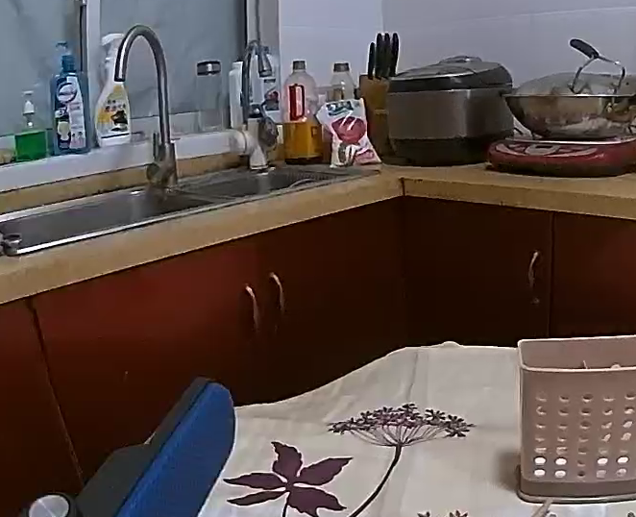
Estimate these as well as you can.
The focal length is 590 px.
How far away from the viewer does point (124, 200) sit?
Looks like 1.22 metres.
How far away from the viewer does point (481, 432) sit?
Looks like 0.63 metres.
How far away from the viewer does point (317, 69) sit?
Looks like 1.62 metres.
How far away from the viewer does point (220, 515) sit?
Looks like 0.54 metres.
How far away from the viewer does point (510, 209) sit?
Looks like 1.06 metres.
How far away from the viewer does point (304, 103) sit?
Looks like 1.53 metres.
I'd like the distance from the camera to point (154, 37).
Roughly 1.25 metres from the viewpoint.
